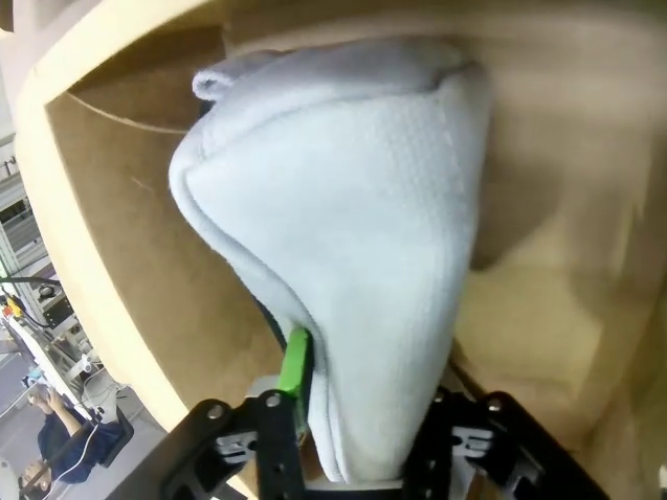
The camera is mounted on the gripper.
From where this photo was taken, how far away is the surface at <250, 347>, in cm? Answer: ~17.2 centimetres
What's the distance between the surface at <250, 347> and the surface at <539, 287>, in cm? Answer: ~13.2 centimetres
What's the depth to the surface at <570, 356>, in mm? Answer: ~146 millimetres
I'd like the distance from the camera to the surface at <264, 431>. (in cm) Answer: ~8.9 centimetres
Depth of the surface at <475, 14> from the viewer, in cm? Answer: ~9.7 centimetres
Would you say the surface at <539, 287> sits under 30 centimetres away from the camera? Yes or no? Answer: Yes
